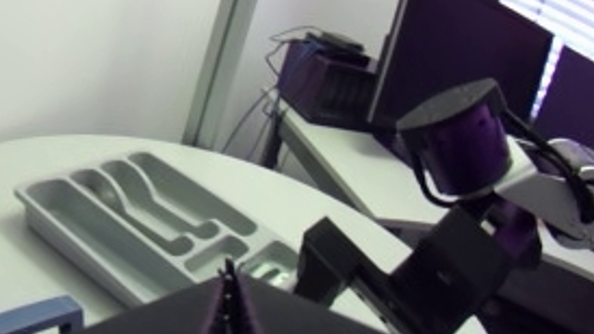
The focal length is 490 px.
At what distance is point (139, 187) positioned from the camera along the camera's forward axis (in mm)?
763

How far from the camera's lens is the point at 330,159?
126.5 cm

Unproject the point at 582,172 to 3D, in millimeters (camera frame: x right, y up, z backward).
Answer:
(186, -4, -282)

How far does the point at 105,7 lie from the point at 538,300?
7.103 feet

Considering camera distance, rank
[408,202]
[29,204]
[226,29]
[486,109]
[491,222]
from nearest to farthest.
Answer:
[486,109], [491,222], [29,204], [226,29], [408,202]

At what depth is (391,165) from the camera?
54.40 inches

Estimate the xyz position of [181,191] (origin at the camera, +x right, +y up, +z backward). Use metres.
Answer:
(-0.193, -0.042, -0.803)

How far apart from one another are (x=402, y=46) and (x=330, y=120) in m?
0.345

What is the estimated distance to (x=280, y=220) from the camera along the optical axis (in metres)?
0.897

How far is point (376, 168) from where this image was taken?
1.324 metres

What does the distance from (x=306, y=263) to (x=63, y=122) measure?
0.851m

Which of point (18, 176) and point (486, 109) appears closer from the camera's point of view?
point (486, 109)

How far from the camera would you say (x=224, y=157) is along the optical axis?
3.463 feet

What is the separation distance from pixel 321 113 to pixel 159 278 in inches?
36.95

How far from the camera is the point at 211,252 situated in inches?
26.70

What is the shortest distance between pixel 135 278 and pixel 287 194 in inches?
17.42

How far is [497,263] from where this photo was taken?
0.224 meters

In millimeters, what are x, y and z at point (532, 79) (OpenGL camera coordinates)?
(806, 288, -1518)

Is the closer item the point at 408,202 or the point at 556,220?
the point at 556,220

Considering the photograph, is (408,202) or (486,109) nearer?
(486,109)

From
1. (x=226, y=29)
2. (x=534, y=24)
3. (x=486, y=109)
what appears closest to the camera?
(x=486, y=109)

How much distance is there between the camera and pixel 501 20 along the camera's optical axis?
136.1cm

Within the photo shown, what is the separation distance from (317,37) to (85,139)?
0.839 metres
